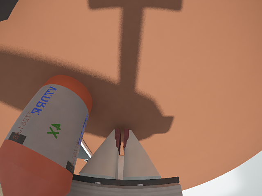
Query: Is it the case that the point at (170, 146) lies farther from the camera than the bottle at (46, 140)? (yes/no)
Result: Yes
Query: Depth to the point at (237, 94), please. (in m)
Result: 0.11 m
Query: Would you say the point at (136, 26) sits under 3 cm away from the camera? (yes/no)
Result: No
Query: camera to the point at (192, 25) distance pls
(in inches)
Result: 3 in
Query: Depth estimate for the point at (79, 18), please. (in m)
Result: 0.07 m
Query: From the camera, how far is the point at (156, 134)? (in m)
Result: 0.15 m
